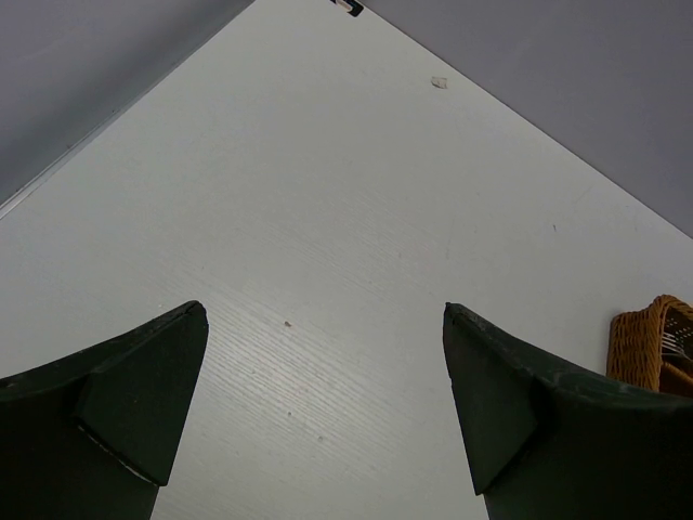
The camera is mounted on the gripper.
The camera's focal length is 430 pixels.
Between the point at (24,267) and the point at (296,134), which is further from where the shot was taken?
The point at (296,134)
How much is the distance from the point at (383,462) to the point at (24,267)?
About 34.7 centimetres
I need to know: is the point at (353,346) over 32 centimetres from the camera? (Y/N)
Y
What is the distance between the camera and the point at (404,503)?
About 37.2 centimetres
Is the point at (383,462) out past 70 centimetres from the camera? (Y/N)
N
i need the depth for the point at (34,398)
About 6.7 centimetres
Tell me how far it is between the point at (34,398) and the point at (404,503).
About 37.5 centimetres
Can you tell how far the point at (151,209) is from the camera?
About 39.7 centimetres
